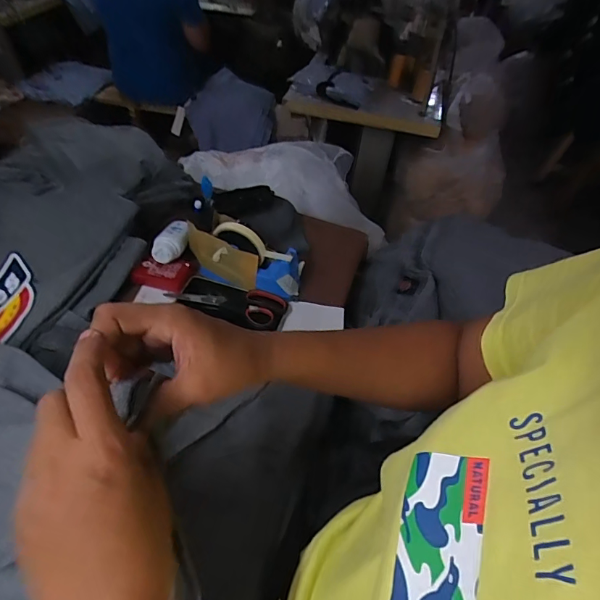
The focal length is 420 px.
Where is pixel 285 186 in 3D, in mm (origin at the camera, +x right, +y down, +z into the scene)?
(-33, -254, 931)

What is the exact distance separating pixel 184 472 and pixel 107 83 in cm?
194.4

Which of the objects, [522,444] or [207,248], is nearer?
[522,444]

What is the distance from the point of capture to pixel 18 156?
0.774 metres

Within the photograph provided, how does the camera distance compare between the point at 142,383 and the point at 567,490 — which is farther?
the point at 142,383

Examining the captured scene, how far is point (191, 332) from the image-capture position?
10.40 inches

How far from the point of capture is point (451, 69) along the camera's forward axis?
1.466 metres

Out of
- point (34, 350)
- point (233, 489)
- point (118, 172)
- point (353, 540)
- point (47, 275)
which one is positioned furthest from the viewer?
point (118, 172)

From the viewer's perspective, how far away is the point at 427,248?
730 mm

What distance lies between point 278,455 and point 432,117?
1222mm

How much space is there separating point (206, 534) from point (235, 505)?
0.042 m

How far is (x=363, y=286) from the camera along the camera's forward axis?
755 mm

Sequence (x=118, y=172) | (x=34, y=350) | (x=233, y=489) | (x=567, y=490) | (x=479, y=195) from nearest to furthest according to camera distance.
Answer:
1. (x=567, y=490)
2. (x=233, y=489)
3. (x=34, y=350)
4. (x=118, y=172)
5. (x=479, y=195)

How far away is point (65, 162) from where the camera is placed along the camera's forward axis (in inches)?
28.75

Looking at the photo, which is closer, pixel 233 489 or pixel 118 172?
pixel 233 489

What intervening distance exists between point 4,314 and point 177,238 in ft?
0.841

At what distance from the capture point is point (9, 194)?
62.3 cm

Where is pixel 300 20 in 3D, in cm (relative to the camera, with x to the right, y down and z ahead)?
(0.1, -108.1, 161.1)

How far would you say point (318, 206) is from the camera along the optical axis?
0.946 m

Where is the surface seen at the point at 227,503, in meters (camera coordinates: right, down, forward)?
(-0.081, 0.226, 0.464)

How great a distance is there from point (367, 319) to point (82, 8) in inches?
88.63

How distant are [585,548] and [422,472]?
0.081 m

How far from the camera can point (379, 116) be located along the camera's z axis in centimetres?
131.0
